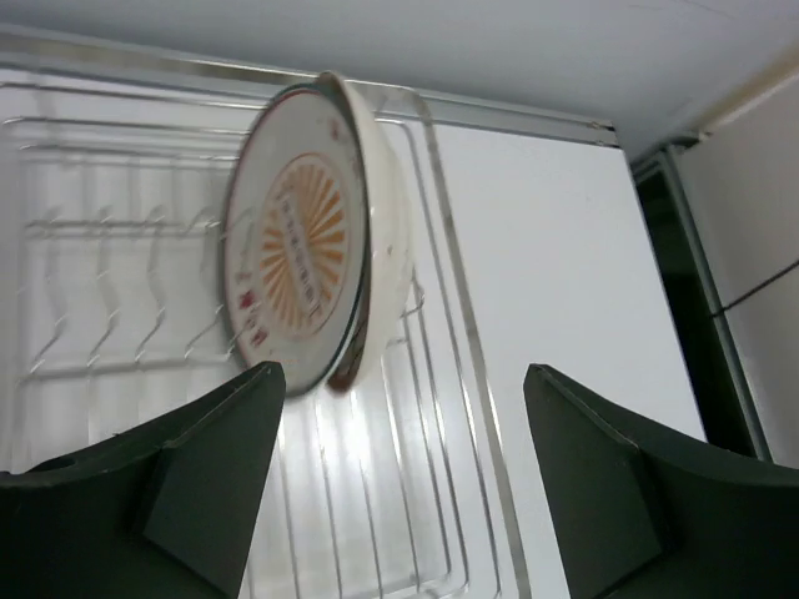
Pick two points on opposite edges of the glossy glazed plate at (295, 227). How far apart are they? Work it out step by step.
True size ~ 19.2 cm
Opposite edges: (294, 86), (294, 396)
Apparent size = 396 - 86 = 310 px
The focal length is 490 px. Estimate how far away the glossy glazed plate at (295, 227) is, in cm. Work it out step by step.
Distance from the camera = focal length * true size / apparent size = 490 * 19.2 / 310 = 30.3 cm
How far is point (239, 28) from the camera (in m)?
0.453
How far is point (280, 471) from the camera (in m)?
0.373
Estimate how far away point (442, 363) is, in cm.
45.4
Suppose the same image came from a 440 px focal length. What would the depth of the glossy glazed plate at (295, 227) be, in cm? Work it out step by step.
Distance from the camera = focal length * true size / apparent size = 440 * 19.2 / 310 = 27.3 cm
